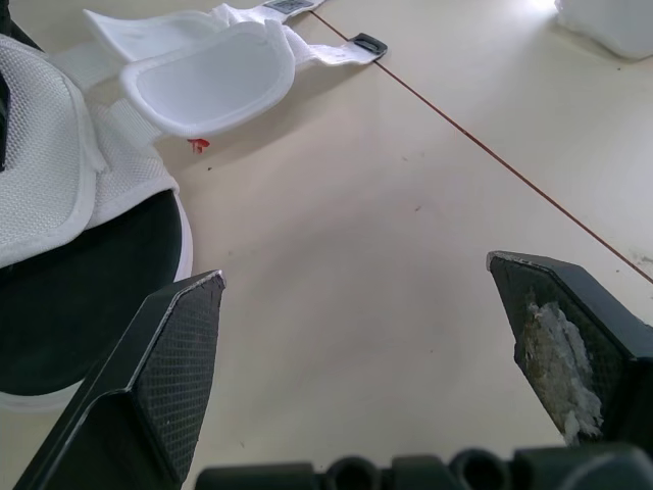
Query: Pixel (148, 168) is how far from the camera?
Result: around 18cm
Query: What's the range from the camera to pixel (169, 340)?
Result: around 7cm
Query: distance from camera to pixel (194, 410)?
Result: around 8cm
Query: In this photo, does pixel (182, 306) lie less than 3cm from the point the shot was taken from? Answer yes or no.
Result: no
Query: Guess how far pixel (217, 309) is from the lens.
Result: around 10cm
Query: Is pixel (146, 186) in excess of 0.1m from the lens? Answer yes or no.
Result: yes
